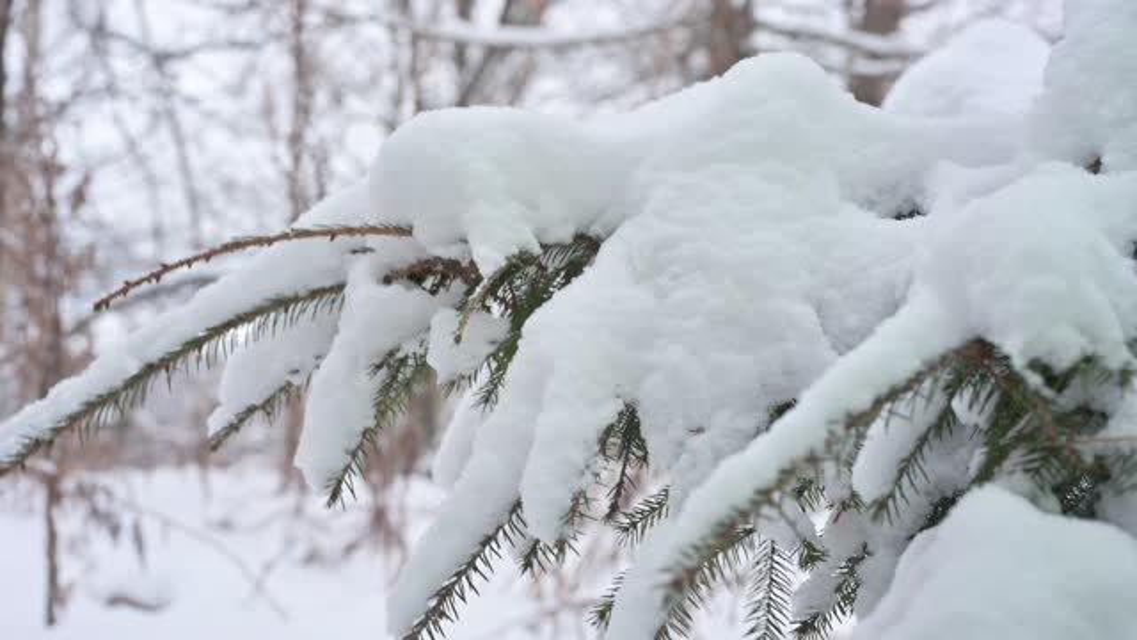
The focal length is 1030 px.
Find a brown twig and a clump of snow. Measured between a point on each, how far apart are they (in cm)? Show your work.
Brown twig: pixel (247, 246), depth ≈ 54.1 cm
Clump of snow: pixel (354, 365), depth ≈ 55.3 cm
Gap across the image ≈ 8.3 cm
Depth gap = 55.3 − 54.1 = 1.2 cm
Straight-line distance = √(gap across the image² + depth gap²) = √(8.3² + 1.2²) = 8.4 cm
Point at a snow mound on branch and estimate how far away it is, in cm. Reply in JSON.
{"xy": [631, 150], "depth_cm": 55.8}
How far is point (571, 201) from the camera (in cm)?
54.3
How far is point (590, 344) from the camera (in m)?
0.485
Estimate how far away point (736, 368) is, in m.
0.488
